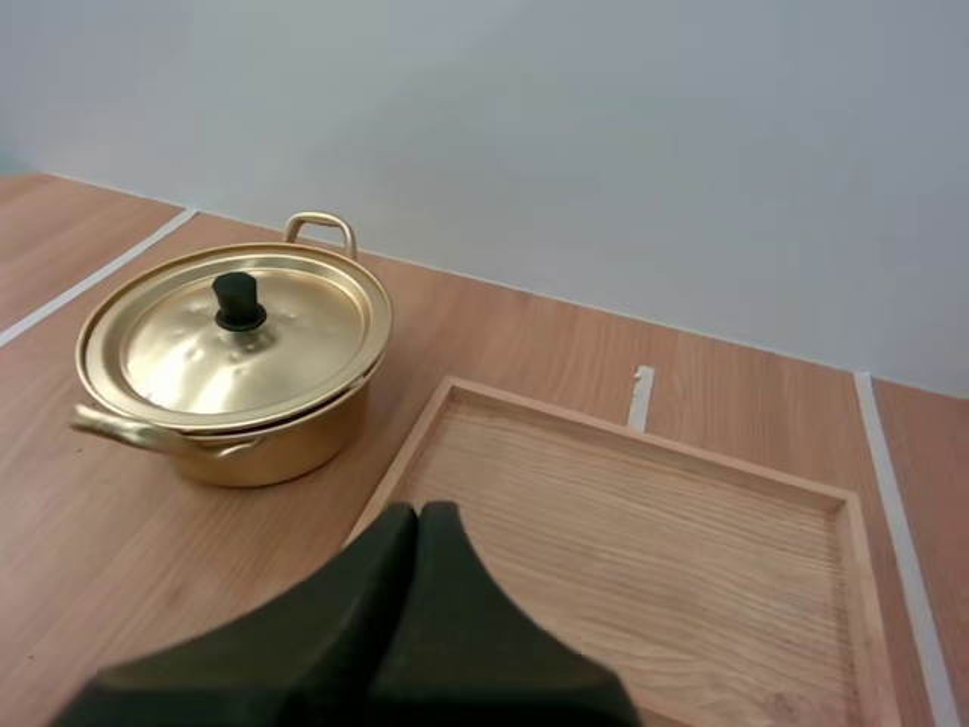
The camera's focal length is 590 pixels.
Q1. In the real world, how wide is the pot?
[A] 9cm
[B] 17cm
A1. B

Q2. How far off is the pot from whoever took this picture?
[A] 31cm
[B] 20cm
A2. A

Q3. What's the distance between the pot at (229, 365) and the tray at (651, 546)?
[A] 51cm
[B] 17cm
[C] 36cm
[D] 25cm
A3. D

